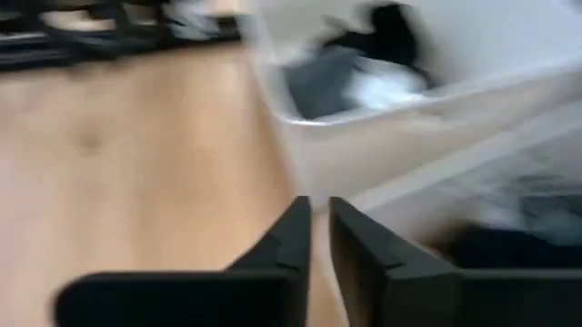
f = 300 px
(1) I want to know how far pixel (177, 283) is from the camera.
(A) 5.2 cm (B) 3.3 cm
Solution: B
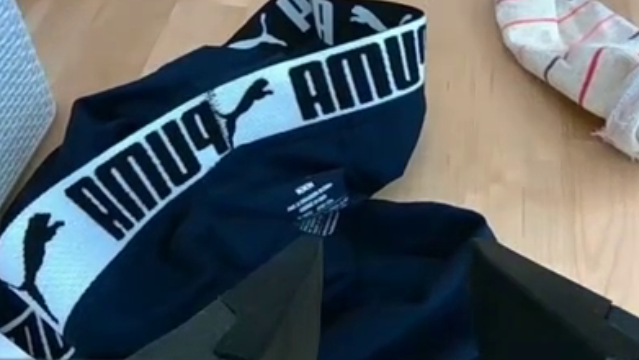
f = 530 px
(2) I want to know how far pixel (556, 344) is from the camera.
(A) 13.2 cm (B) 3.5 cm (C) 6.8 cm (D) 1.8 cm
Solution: C
